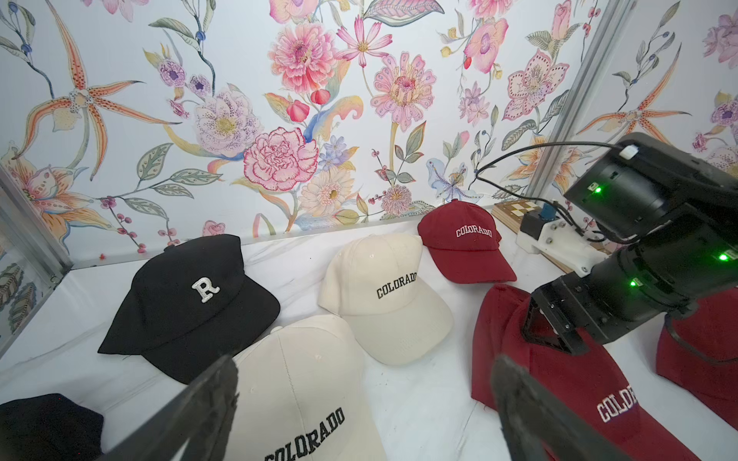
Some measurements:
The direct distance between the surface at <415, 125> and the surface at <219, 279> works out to 509 mm.
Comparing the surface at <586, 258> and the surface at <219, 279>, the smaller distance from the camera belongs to the surface at <586, 258>.
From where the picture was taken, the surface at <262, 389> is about 246 mm away.
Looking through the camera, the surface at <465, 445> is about 309 mm away.
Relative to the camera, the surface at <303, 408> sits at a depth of 249 mm.
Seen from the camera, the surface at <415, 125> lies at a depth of 621 mm.
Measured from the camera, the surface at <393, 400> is 342 mm away.
